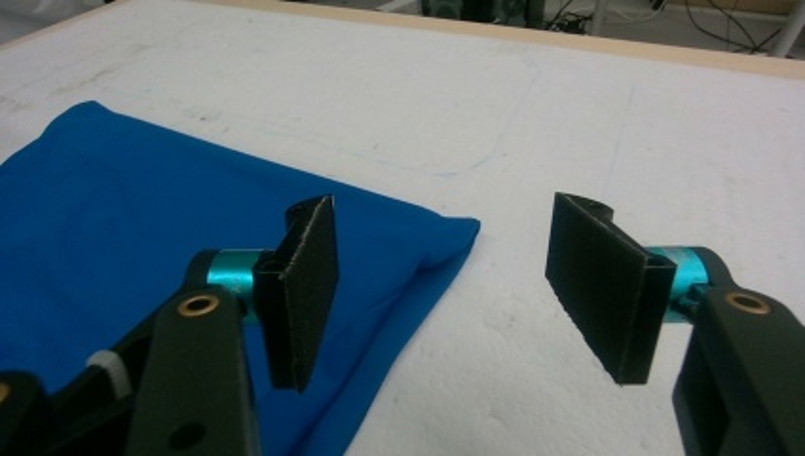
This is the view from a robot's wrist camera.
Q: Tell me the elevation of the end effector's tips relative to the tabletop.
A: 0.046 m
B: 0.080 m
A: B: 0.080 m
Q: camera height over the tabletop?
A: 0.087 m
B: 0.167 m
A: B: 0.167 m
